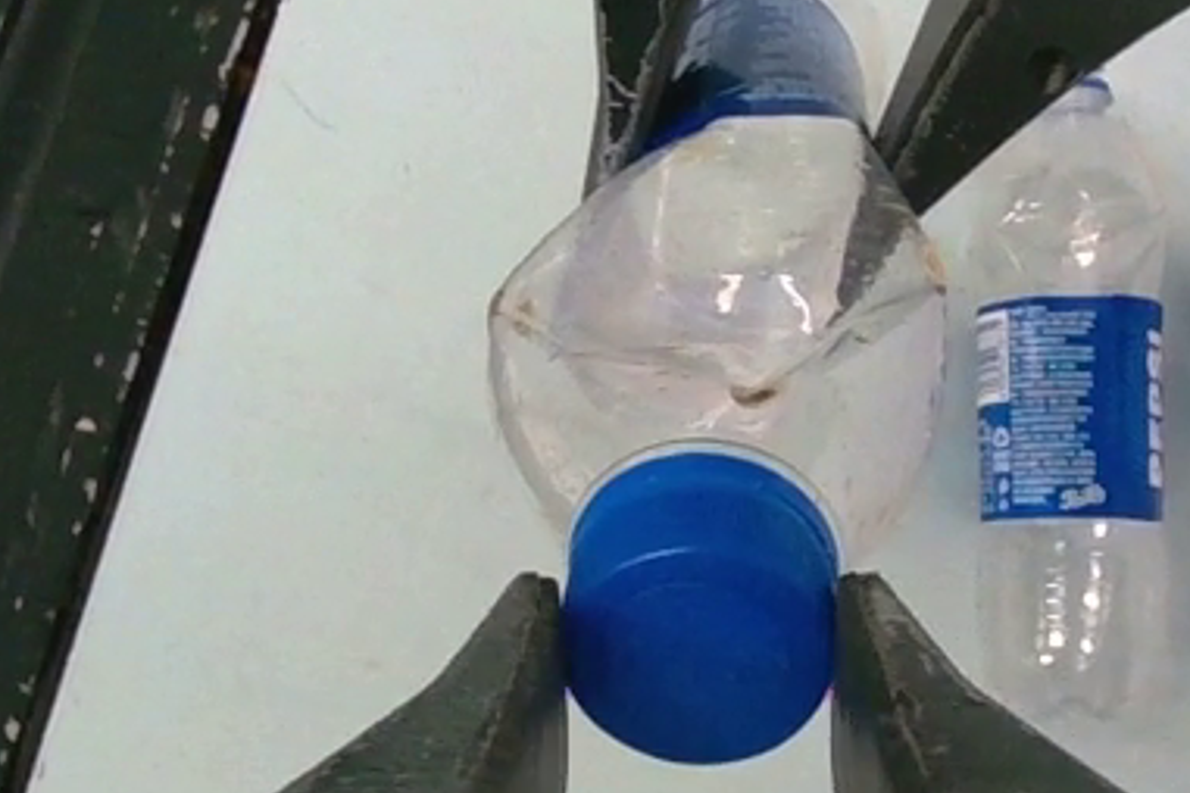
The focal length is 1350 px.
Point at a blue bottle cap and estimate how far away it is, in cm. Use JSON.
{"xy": [704, 607], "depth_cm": 12.9}
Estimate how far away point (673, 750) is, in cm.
13.6
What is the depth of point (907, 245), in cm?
18.3
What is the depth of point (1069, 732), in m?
0.49
